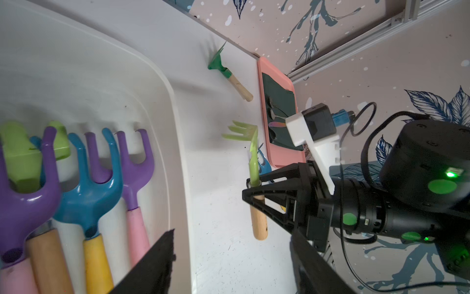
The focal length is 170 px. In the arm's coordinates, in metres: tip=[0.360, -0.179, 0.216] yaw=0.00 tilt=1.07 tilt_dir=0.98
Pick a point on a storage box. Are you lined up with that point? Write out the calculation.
Storage box: pixel (175, 131)
Going straight down, the gripper lands at: (134, 221)
Offset right in the picture ~ 0.014 m
Offset up in the picture ~ 0.105 m
Picture right, in the arm's axes = (cos(yaw), sin(yaw)) = (cos(0.00), sin(0.00)) = (1.000, 0.000)
Picture up, in the arm's axes = (-sin(yaw), cos(yaw)) = (0.000, 1.000)
Move = offset right * picture right + offset up * picture up = 0.014 * (1.000, 0.000) + 0.105 * (0.000, 1.000) = (0.014, 0.105) m
Goal = tip + move = (0.360, -0.179) + (0.014, 0.105) = (0.374, -0.074) m
Length of the move = sqrt(0.014**2 + 0.105**2) = 0.106 m
Lined up (within 0.02 m)? 0.106 >= 0.02, so no
